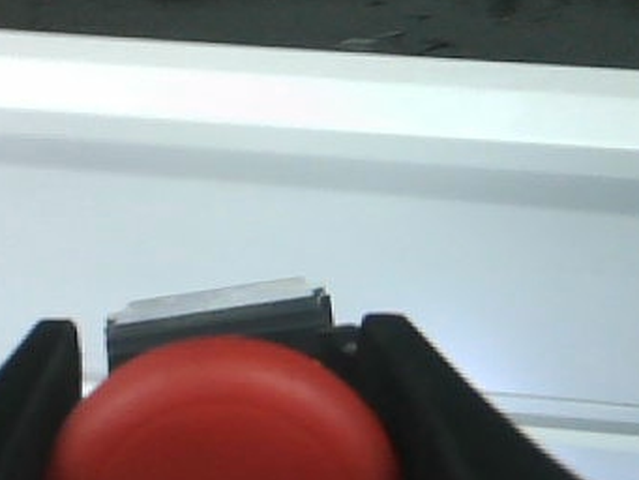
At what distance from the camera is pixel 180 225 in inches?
20.11

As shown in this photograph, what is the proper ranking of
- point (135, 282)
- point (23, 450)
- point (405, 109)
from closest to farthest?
point (23, 450) < point (405, 109) < point (135, 282)

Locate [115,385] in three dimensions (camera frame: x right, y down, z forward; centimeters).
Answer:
(-2.2, 1.6, 9.9)

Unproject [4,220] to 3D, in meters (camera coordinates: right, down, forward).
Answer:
(-0.177, -0.010, 0.509)

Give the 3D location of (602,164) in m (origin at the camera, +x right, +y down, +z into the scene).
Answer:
(0.139, -0.038, 0.476)

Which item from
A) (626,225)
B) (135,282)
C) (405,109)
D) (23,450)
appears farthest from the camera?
(135,282)

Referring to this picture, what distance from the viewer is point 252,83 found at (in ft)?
1.556

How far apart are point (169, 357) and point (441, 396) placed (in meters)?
0.029

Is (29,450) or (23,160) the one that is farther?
(23,160)

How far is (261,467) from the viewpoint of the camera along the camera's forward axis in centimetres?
9.3

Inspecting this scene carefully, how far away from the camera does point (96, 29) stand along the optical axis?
543 mm

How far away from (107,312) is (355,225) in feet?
0.543

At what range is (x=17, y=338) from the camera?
0.581 metres

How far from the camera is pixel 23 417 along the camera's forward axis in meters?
0.091

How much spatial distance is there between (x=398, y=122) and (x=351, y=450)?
0.381 meters

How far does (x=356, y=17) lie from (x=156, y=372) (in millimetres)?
496

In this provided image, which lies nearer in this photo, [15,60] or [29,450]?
[29,450]

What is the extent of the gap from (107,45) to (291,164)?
0.120 metres

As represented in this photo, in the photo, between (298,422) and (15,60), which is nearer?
(298,422)

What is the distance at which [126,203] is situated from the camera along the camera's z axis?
0.500 metres

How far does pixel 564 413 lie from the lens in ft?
2.007

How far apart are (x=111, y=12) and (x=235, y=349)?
49.4 centimetres

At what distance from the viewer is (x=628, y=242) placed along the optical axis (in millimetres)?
514
